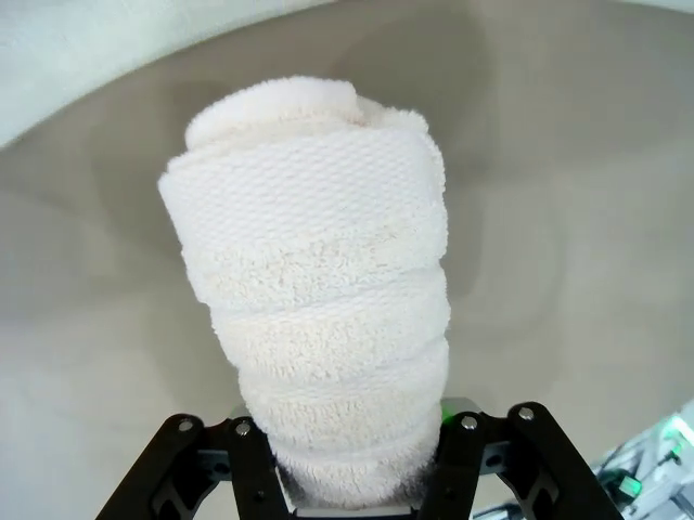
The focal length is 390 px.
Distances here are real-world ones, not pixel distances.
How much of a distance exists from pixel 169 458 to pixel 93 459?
0.173 metres

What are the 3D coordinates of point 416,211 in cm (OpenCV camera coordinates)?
(1.5, -1.2, 8.2)

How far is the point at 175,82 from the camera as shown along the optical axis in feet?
0.459

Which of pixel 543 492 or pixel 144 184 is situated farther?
pixel 144 184

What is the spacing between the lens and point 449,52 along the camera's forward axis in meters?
0.145

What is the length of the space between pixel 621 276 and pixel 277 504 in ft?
0.692

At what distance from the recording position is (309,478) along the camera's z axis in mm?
94

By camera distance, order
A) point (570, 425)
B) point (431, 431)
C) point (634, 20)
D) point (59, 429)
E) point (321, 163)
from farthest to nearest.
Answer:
point (570, 425) → point (59, 429) → point (634, 20) → point (431, 431) → point (321, 163)

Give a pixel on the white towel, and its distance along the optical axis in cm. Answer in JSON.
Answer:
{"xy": [321, 314], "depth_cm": 8.0}

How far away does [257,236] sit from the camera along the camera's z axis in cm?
7.5

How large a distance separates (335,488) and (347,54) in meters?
0.153

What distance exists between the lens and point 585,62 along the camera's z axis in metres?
0.150

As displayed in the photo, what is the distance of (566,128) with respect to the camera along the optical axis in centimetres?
15.9

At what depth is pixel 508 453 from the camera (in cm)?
9.8

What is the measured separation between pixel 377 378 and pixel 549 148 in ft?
0.461

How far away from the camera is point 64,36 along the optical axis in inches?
4.35

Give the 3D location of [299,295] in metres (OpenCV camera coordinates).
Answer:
(-0.009, 0.006, 0.079)

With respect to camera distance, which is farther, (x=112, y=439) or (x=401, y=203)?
(x=112, y=439)
